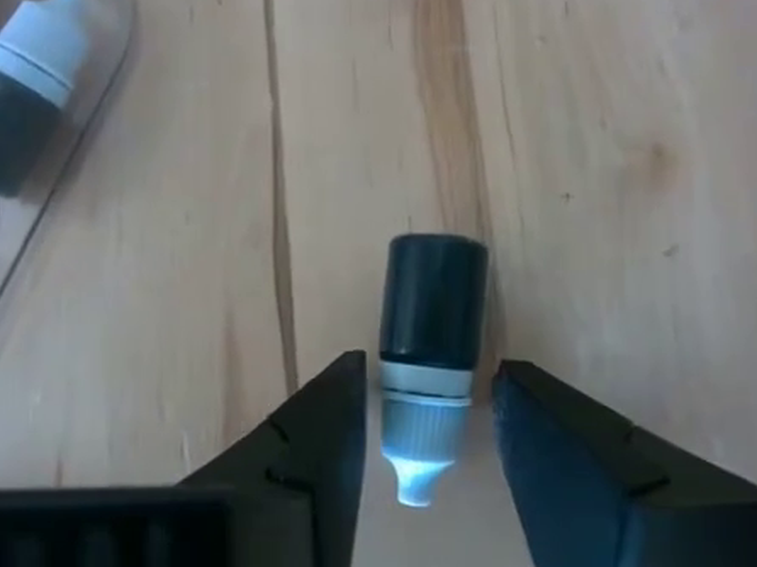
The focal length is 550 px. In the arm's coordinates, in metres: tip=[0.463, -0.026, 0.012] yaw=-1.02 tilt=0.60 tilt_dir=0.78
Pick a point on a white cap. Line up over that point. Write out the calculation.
White cap: pixel (38, 50)
Going straight down, the gripper lands at: (435, 378)
Error right in the image ~ -0.079 m
Error up in the image ~ 0.067 m
Image right, in the arm's axes = (cos(yaw), sin(yaw)) = (cos(-1.02), sin(-1.02)) = (0.523, -0.852)
Image up, in the arm's axes = (-sin(yaw), cos(yaw)) = (0.852, 0.523)
Move = error right * image right + error up * image up = -0.079 * (0.523, -0.852) + 0.067 * (0.852, 0.523) = (0.016, 0.102) m
Target = tip + move = (0.463, -0.026) + (0.016, 0.102) = (0.479, 0.076) m
Distance to move = sqrt(0.016**2 + 0.102**2) = 0.103 m
Lined up before the move (within 0.02 m)? 0.103 >= 0.02, so no
